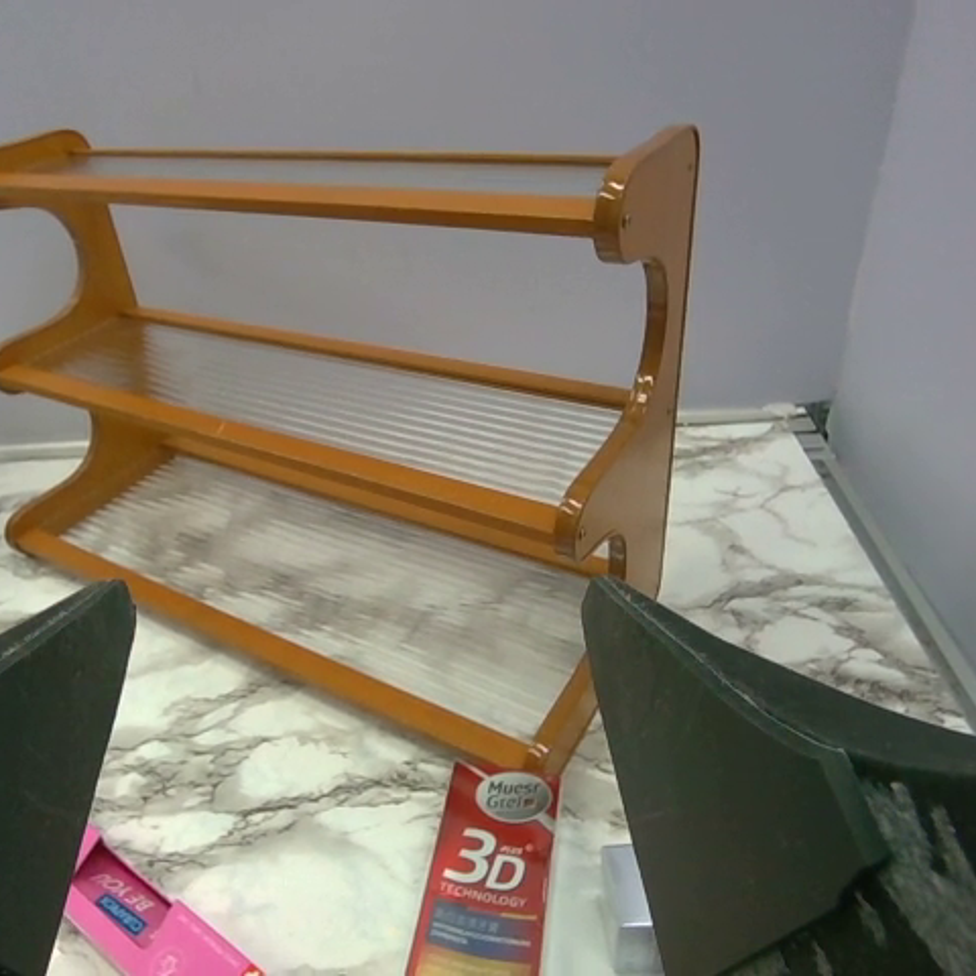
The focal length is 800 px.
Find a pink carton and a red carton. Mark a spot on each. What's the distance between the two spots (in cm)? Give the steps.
Pink carton: pixel (147, 934), depth: about 36.9 cm
Red carton: pixel (486, 885), depth: about 36.3 cm
Offset across the image: about 16.0 cm
Depth offset = 36.9 - 36.3 = 0.6 cm
Straight-line distance = sqrt(offset across the image^2 + depth offset^2) = sqrt(16.0^2 + 0.6^2) = 16.0 cm
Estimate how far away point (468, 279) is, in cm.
71.6
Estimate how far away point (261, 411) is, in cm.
53.5
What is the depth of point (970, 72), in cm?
50.9
